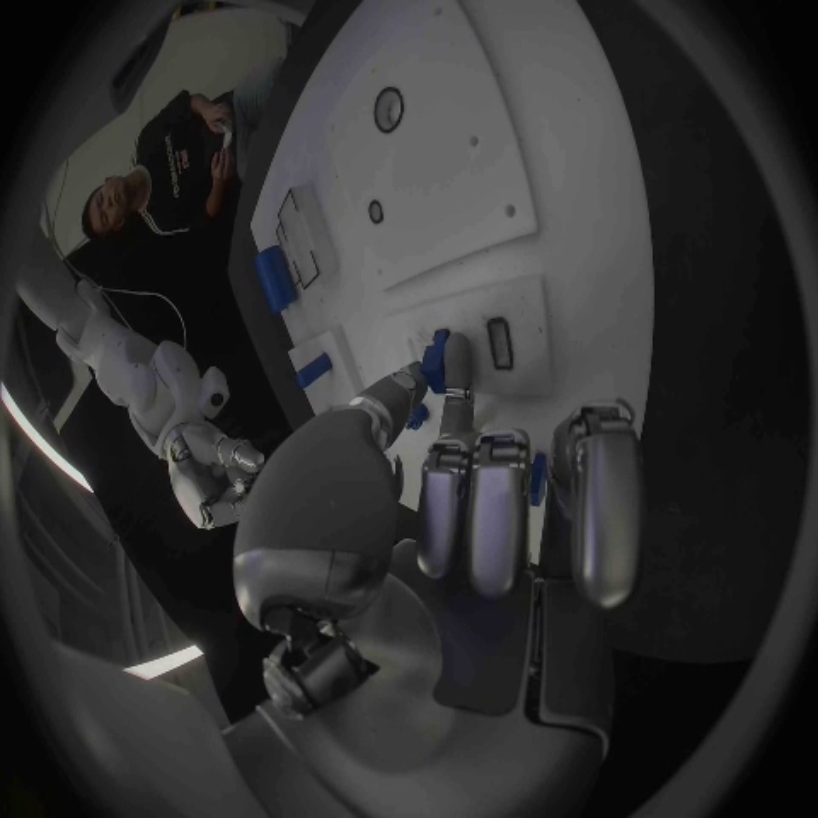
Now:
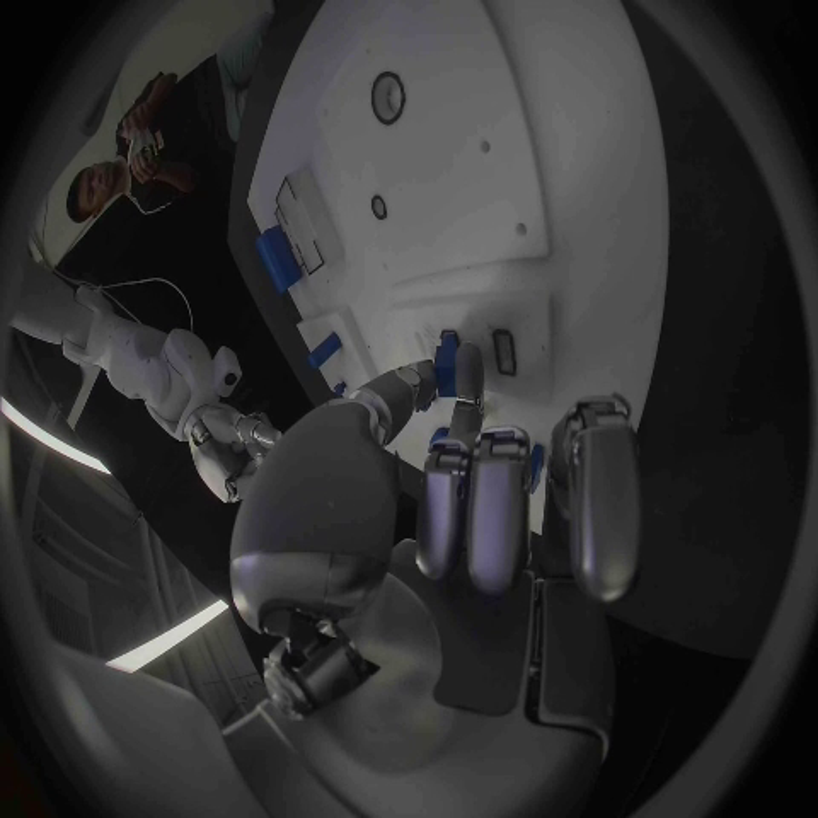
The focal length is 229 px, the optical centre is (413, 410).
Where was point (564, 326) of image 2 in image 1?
[558, 308]
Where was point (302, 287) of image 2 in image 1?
[296, 309]
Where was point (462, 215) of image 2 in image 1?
[454, 208]
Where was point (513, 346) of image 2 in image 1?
[509, 335]
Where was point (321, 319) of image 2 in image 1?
[312, 341]
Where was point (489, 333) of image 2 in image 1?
[484, 324]
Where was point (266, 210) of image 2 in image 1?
[267, 232]
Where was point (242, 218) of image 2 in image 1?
[244, 241]
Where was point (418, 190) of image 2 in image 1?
[413, 190]
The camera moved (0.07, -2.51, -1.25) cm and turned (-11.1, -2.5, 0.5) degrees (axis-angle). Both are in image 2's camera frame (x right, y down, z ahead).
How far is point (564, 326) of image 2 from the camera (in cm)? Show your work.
In image 1: (558, 308)
Lens distortion: too large to triangulate
Estimated depth ≈ 9.5 cm
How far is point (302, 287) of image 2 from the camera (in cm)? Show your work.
In image 1: (296, 309)
Lens distortion: too large to triangulate
Estimated depth ≈ 25.6 cm
